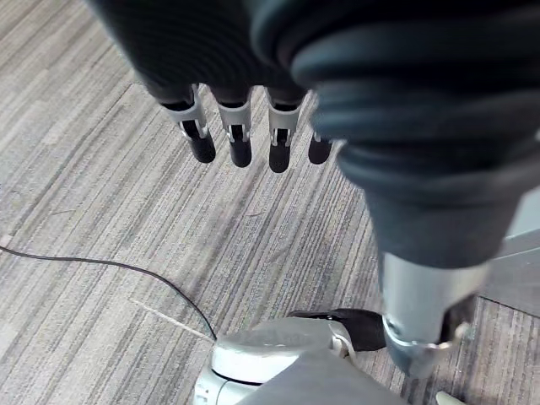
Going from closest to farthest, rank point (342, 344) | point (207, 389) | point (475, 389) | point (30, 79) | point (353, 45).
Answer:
1. point (353, 45)
2. point (207, 389)
3. point (342, 344)
4. point (475, 389)
5. point (30, 79)

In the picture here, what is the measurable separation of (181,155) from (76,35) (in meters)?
0.604

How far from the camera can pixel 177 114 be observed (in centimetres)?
11.4

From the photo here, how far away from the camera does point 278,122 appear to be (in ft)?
0.509

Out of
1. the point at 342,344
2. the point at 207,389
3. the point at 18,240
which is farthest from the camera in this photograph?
the point at 18,240

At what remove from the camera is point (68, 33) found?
2.648ft

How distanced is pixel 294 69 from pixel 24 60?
1.143 m

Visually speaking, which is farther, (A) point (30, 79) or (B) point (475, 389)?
(A) point (30, 79)

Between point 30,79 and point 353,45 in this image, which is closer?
point 353,45

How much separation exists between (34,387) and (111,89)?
70.3 cm

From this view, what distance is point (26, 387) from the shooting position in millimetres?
462

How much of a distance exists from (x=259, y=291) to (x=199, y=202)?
236 millimetres

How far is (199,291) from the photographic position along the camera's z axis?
0.510 meters

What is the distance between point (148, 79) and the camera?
0.075m

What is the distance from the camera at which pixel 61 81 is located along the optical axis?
0.731 meters

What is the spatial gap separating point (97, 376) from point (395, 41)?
0.637 m

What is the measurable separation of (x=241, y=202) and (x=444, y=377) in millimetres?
495

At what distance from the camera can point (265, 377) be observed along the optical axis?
18.9cm

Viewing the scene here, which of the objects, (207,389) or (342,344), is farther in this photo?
(342,344)

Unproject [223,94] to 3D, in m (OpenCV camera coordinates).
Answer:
(-0.024, -0.051, 0.114)

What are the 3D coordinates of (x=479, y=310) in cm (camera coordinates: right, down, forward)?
(37.5, 18.5, 47.2)

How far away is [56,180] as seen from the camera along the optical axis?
2.007 ft

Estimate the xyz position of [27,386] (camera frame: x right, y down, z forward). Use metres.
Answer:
(-0.460, 0.324, 0.463)
